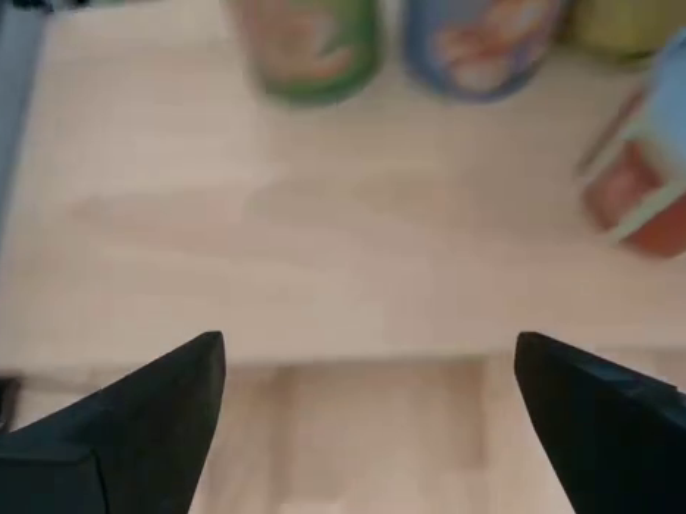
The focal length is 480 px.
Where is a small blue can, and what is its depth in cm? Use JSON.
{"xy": [478, 41], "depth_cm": 17.8}
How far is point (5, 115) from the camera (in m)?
0.235
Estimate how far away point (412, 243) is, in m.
0.197
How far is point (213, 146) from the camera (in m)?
0.223
